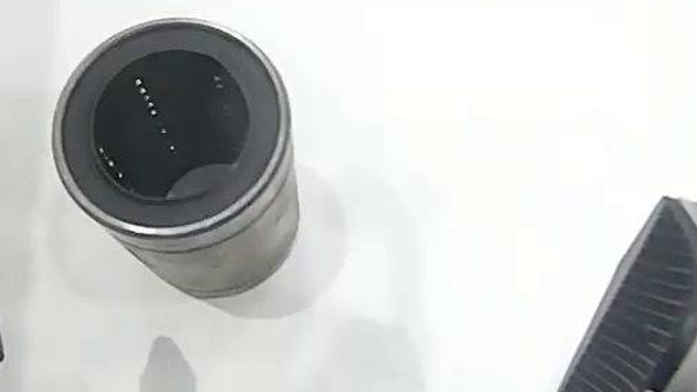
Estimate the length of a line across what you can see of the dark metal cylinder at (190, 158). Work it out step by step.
Physical span ≈ 5.0 cm
Edge pixels: (58, 170), (291, 149)
Apparent span = √((291 - 58)² + (170 - 149)²) = 234 px
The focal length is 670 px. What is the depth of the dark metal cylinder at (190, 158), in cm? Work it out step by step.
Depth = focal length · physical span / apparent span = 670 · 5.0 / 234 = 14.3 cm
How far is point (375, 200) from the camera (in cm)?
20.7
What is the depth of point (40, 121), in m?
0.220
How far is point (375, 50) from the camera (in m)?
0.224
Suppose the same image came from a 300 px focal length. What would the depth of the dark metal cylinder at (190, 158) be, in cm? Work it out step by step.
Depth = focal length · physical span / apparent span = 300 · 5.0 / 234 = 6.4 cm
